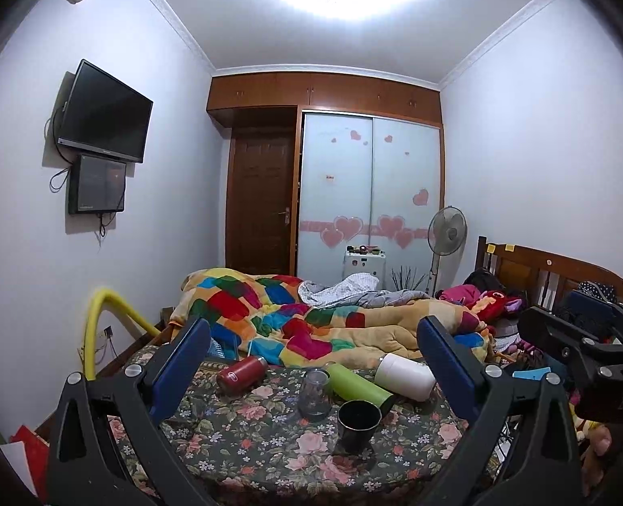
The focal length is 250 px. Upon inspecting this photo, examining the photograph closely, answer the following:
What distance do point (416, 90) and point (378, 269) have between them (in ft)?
6.71

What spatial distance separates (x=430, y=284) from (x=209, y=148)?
2.80 metres

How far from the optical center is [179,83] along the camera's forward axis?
1.54 m

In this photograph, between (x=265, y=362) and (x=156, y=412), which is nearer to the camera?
(x=156, y=412)

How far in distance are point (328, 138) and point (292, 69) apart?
0.93 m

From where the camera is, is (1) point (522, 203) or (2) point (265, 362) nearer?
(2) point (265, 362)

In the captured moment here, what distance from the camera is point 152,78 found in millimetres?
1172

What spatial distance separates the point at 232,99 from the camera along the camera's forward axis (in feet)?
7.23

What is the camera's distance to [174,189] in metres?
1.89

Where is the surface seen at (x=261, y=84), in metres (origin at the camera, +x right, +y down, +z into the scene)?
(-0.549, -1.802, 2.175)

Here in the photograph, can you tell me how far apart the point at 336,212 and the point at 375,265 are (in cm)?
67.0

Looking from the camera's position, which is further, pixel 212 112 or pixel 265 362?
pixel 212 112

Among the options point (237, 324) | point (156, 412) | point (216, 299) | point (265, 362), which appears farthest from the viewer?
point (216, 299)

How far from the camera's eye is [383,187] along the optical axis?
236.0 centimetres

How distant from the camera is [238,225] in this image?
3055mm

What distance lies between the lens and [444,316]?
861 mm

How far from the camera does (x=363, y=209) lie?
7.873 ft

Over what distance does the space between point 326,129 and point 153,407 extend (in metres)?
2.60

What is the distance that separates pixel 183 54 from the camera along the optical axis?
56.10 inches

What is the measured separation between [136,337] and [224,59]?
2.71m

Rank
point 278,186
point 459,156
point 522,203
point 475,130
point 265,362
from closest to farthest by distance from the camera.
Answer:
1. point 265,362
2. point 522,203
3. point 475,130
4. point 459,156
5. point 278,186

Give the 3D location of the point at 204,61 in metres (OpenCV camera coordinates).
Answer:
(-1.130, -1.987, 1.821)

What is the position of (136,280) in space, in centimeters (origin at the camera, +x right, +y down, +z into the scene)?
(-122.2, 20.1, 141.1)
